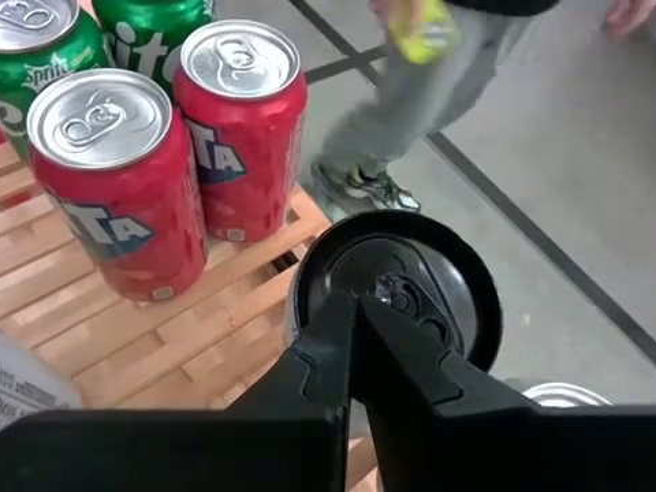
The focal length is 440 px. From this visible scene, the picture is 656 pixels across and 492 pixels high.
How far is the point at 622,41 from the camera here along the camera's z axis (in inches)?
91.15

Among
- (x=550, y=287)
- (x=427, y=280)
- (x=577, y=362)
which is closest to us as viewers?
(x=427, y=280)

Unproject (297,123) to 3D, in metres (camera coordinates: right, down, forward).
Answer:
(-0.015, -0.060, 0.216)

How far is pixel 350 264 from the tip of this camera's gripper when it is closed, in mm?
23

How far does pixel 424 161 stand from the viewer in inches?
68.40

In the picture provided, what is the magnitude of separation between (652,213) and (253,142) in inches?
79.77

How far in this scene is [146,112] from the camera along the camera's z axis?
178mm

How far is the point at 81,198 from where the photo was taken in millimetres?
168

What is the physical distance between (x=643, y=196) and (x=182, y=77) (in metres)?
2.081

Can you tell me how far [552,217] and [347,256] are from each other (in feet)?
5.808

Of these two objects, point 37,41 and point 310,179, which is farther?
point 310,179

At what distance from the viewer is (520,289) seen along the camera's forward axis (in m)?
1.512

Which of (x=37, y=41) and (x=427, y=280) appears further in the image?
(x=37, y=41)

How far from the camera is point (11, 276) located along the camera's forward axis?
26.0 centimetres

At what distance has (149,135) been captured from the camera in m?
0.174

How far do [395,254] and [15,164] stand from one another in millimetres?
291

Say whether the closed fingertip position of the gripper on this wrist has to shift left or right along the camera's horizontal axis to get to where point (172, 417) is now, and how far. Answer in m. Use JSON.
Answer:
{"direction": "left", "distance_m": 0.020}

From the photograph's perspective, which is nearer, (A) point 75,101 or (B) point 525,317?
(A) point 75,101

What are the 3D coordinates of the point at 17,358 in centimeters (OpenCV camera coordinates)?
(-9.9, 3.6, 13.8)

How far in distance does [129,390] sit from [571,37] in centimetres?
271.7

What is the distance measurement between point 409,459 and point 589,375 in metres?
1.582

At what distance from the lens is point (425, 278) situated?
0.426 feet

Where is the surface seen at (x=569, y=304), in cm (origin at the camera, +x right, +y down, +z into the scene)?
(81.0, 19.5, 150.2)

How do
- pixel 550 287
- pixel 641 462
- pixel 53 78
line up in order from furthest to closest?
pixel 550 287 → pixel 53 78 → pixel 641 462

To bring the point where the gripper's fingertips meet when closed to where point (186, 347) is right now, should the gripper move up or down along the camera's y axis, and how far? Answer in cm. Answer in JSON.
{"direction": "down", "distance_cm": 4.1}

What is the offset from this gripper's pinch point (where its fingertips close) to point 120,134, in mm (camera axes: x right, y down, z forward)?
(-89, -61, 61)

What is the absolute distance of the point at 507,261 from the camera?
1.560m
